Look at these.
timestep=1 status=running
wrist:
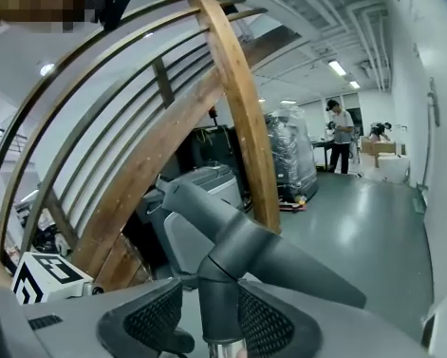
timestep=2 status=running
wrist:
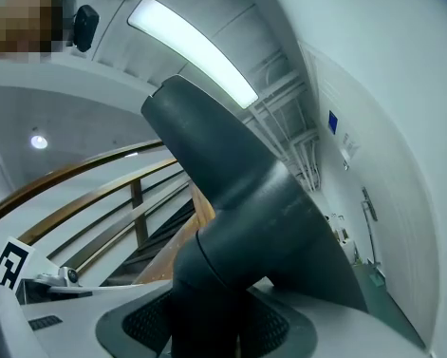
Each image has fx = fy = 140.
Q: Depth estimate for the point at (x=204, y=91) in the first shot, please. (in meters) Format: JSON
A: {"estimate_m": 0.90}
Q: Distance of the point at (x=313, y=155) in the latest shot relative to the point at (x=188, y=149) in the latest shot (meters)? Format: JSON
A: {"estimate_m": 3.41}
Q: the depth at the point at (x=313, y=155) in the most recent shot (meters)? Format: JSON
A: {"estimate_m": 2.85}
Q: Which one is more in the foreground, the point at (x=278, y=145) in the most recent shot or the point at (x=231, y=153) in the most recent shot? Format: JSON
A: {"estimate": "point at (x=231, y=153) in the most recent shot"}
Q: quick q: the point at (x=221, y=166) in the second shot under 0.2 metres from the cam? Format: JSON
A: {"estimate": true}
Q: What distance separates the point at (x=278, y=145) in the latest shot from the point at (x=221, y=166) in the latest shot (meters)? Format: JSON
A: {"estimate_m": 2.44}
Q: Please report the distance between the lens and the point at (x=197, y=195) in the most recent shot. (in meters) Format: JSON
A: {"estimate_m": 1.11}
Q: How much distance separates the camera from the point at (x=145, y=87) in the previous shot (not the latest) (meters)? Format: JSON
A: {"estimate_m": 1.76}
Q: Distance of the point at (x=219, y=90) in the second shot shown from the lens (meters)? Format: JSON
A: {"estimate_m": 1.53}
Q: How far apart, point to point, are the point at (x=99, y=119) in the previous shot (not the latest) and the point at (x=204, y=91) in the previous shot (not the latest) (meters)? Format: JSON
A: {"estimate_m": 1.53}
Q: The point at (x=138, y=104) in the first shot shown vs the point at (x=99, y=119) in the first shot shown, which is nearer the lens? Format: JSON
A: {"estimate": "point at (x=99, y=119) in the first shot shown"}
